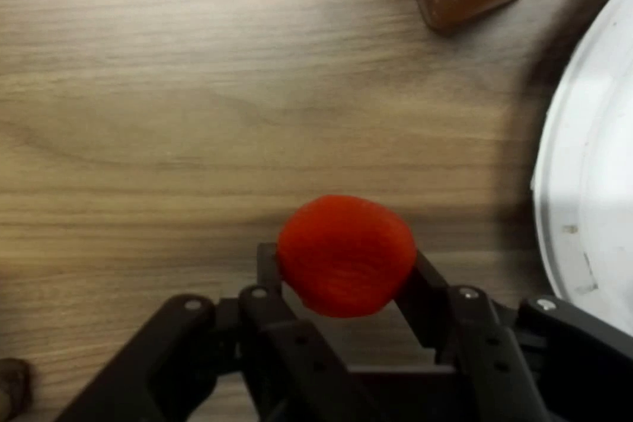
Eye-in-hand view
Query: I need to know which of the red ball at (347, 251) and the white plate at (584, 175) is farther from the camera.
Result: the white plate
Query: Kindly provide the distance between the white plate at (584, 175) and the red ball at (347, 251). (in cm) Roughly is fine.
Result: 10 centimetres
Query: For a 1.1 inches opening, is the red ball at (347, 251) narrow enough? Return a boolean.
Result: false
